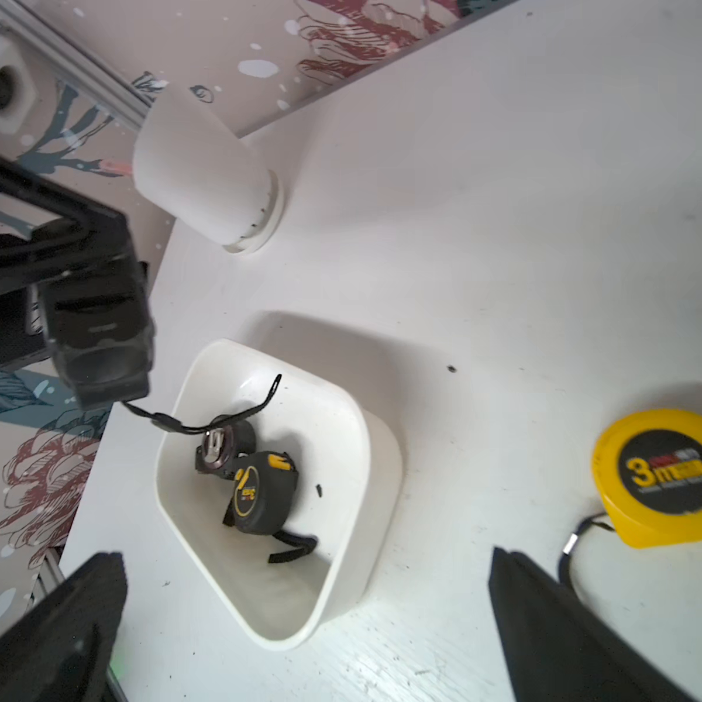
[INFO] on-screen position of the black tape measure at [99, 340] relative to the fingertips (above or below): Above.
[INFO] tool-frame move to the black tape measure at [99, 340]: Left 73mm / up 28mm / forward 63mm.
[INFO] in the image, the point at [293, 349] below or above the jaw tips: Above.
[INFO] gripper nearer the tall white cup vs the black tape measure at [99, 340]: The black tape measure.
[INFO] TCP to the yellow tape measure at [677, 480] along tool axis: 71mm.
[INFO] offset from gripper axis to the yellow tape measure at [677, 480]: Right 166mm / down 41mm.
